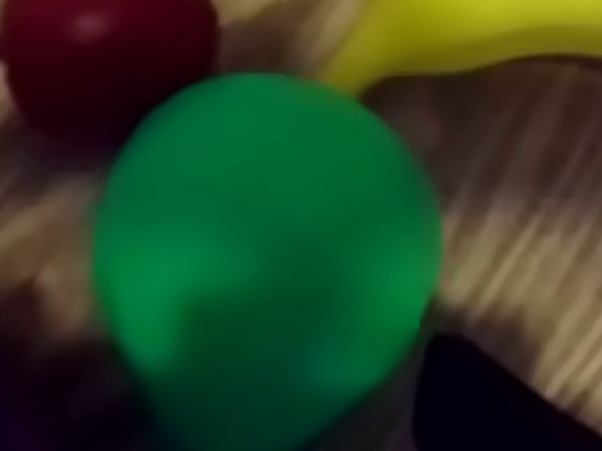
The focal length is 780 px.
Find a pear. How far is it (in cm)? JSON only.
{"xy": [265, 267], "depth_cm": 12.1}
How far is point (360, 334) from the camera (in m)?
0.125
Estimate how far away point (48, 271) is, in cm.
18.1
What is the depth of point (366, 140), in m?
0.127
